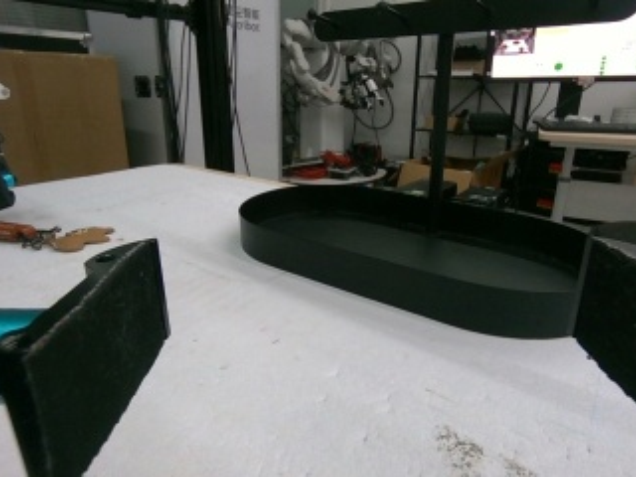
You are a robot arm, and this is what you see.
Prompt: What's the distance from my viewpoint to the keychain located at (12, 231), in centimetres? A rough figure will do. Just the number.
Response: 38

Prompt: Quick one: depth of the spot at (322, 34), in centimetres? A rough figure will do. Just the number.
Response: 39

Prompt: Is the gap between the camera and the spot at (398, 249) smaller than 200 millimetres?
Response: no

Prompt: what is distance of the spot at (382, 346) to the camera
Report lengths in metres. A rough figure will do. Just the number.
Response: 0.23

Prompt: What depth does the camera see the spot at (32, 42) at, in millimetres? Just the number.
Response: 2153

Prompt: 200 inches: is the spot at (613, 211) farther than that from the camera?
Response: no

